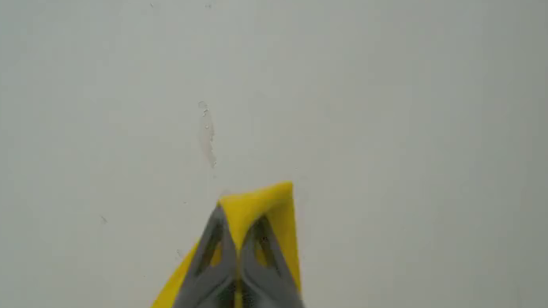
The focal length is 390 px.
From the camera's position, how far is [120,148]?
526 mm

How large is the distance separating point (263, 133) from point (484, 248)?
0.276 meters

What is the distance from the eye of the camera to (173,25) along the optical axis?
1.744 feet

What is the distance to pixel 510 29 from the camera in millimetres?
445

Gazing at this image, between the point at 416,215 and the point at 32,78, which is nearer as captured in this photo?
the point at 416,215

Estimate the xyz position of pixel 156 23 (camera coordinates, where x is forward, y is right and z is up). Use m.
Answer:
(0.537, -0.164, 0.183)

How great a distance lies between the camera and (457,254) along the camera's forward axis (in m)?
0.433

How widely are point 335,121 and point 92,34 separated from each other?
14.70 inches

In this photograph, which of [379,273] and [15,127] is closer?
[379,273]

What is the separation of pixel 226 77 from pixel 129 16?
0.581ft

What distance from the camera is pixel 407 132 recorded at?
45.9 cm

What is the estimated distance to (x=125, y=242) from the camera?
1.677 ft

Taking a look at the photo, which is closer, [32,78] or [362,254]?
[362,254]

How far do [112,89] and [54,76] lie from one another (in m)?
0.103

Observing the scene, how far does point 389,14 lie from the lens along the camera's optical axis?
1.549 ft

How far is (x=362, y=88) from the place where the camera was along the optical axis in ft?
1.557

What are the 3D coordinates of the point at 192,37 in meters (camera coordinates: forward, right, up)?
(0.524, -0.111, 0.158)

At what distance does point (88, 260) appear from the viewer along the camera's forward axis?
0.518 m

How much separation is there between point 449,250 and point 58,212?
511 mm

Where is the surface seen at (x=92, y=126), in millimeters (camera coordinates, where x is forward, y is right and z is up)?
(538, -260, 39)

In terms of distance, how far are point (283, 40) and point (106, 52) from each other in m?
0.257
